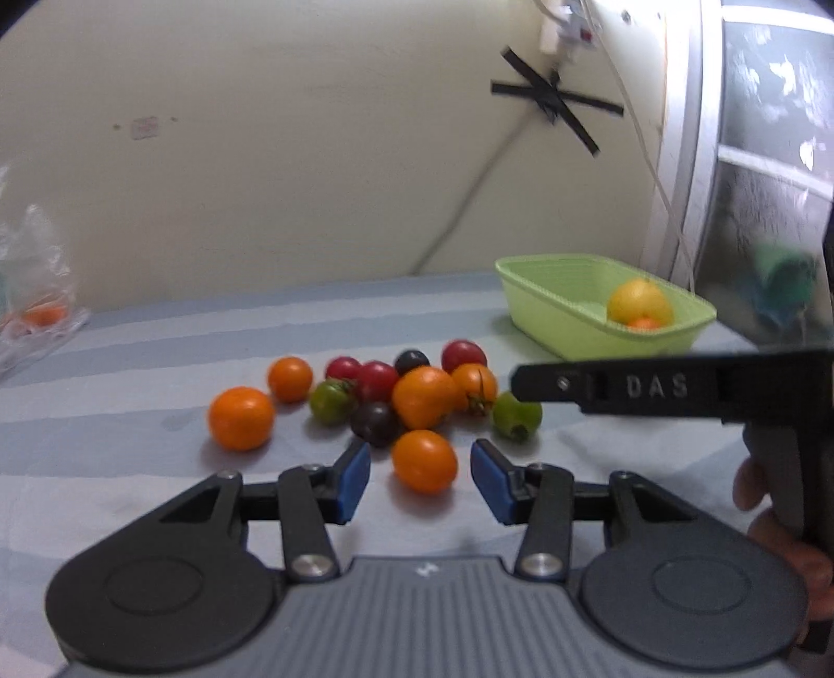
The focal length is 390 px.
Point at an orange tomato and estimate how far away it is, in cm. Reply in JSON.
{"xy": [424, 460], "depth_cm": 17.0}
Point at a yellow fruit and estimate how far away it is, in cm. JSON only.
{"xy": [638, 300], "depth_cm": 28.9}
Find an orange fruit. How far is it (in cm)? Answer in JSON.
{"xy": [241, 415], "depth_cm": 18.5}
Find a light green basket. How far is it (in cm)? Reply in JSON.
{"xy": [560, 323], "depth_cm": 27.5}
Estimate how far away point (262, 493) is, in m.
0.09
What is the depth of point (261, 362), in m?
0.28
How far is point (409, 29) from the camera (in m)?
0.33
